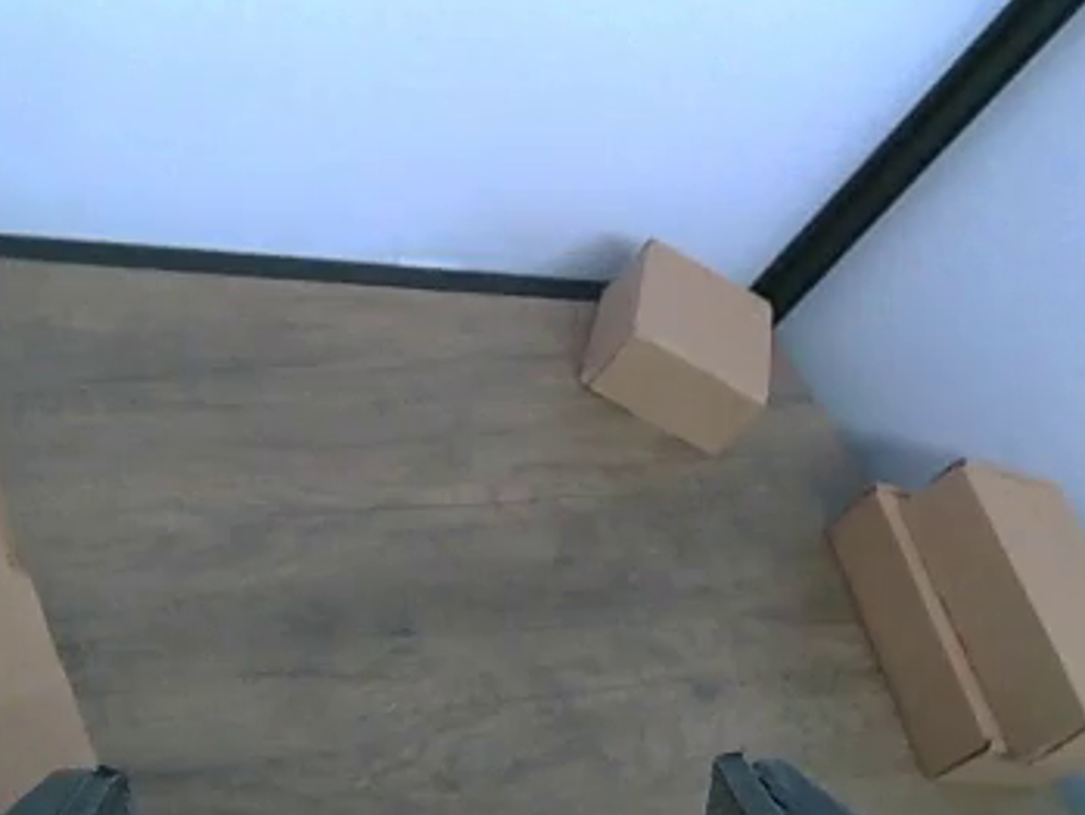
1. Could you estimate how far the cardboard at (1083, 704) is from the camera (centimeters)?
The depth is 65.9 cm.
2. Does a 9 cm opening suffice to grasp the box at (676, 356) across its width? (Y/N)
N
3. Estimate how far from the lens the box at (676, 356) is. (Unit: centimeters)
Maybe 78.3 cm.
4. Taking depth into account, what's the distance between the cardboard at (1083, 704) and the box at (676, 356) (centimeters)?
About 30.3 cm apart.
